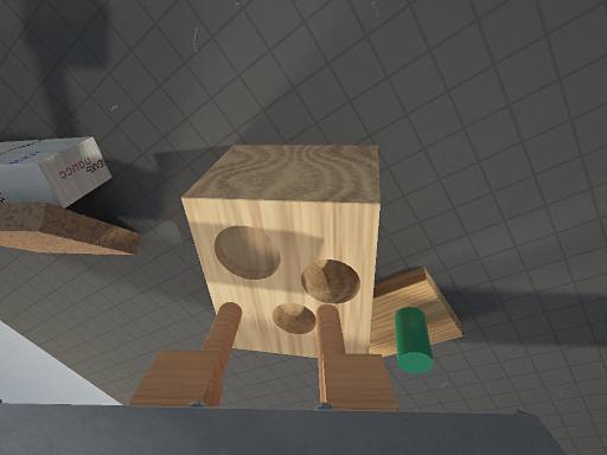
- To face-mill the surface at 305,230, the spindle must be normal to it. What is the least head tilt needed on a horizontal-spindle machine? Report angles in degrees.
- 90°
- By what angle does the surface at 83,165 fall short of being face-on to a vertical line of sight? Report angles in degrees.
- 90°
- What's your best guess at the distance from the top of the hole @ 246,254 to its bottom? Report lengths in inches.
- 0.3 in
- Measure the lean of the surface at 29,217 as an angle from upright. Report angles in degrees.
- 43°
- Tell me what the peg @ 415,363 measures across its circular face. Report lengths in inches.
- 1.0 in
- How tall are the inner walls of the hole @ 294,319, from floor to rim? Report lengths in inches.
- 0.6 in
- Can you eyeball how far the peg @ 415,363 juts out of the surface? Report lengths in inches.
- 1.7 in
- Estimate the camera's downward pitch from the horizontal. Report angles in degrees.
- 55°
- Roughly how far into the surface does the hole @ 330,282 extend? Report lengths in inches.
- 1.1 in
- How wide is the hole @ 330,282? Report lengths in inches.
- 1.3 in
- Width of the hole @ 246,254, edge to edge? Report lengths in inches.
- 1.5 in
